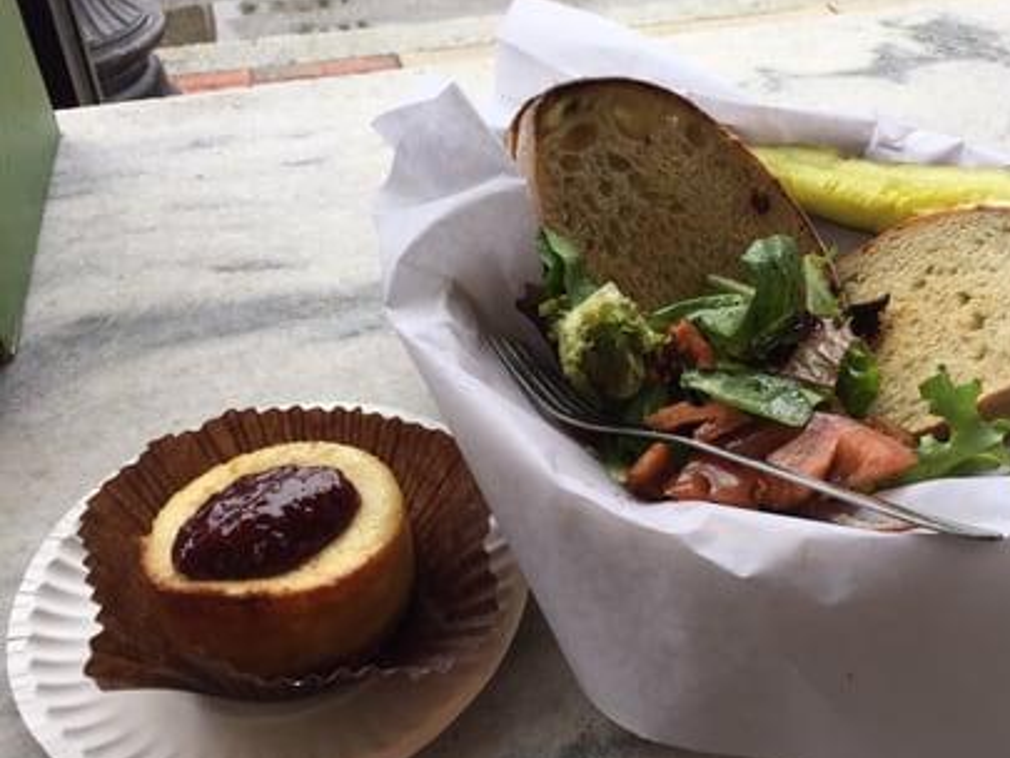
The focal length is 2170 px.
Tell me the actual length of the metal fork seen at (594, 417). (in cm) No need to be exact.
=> 17 cm
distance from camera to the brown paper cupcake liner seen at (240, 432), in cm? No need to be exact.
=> 70 cm
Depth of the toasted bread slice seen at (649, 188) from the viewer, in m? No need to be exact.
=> 0.75 m
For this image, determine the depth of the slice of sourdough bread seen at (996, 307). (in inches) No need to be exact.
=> 28 in
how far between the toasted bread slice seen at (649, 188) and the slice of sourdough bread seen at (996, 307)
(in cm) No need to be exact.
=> 13 cm
